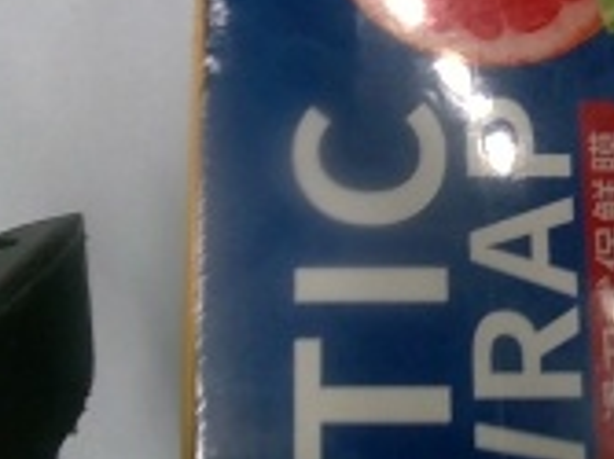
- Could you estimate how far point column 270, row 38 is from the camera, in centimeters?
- That's 8 cm.
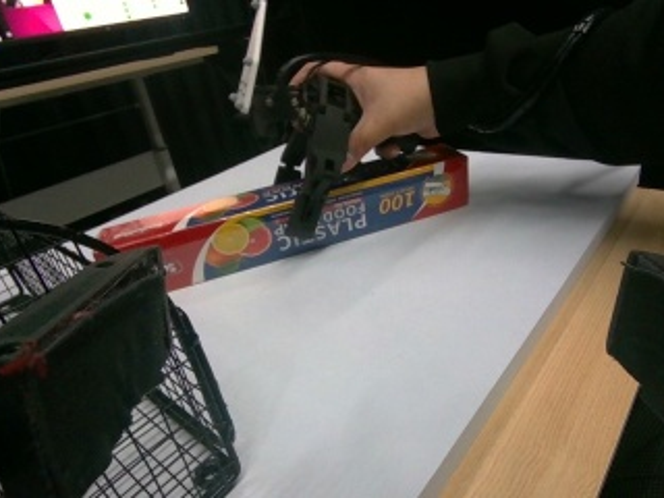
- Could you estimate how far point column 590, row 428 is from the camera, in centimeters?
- That's 23 cm.
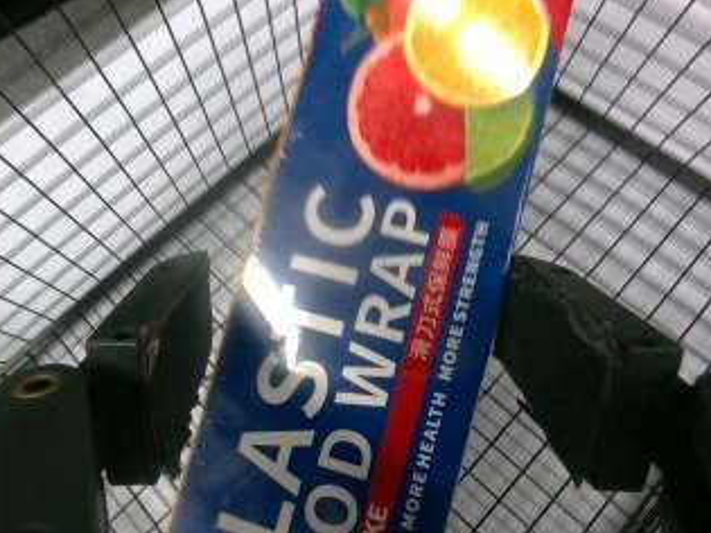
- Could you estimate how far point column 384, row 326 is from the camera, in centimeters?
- That's 10 cm.
